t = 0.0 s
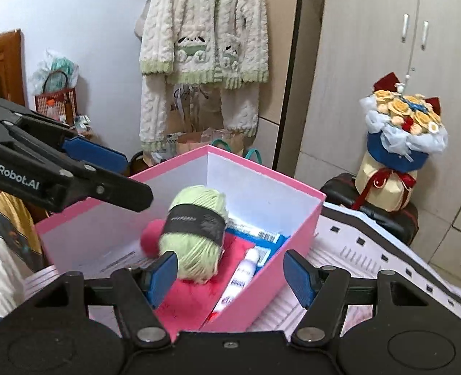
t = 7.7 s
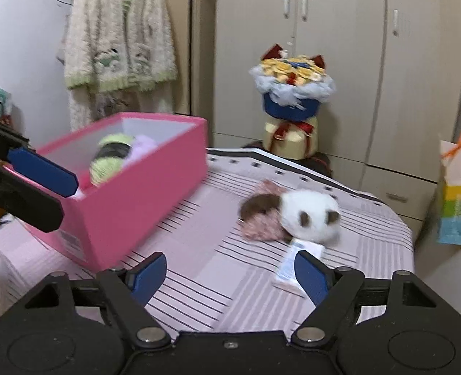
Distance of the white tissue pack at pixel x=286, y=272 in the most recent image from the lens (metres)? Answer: Maybe 0.285 m.
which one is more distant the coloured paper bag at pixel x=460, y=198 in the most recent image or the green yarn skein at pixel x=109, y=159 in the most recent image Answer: The coloured paper bag, I'd say.
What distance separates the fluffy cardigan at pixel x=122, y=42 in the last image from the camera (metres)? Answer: The fluffy cardigan at pixel x=122, y=42 in the last image sits about 1.004 m away.
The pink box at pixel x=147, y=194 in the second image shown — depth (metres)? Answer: It's roughly 0.336 m from the lens.
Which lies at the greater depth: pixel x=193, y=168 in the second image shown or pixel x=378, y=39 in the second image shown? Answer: pixel x=378, y=39 in the second image shown
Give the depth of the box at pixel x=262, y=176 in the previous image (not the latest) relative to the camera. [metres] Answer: Roughly 0.375 m.
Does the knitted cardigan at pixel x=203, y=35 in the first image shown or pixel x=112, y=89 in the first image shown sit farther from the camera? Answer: That would be pixel x=112, y=89 in the first image shown.
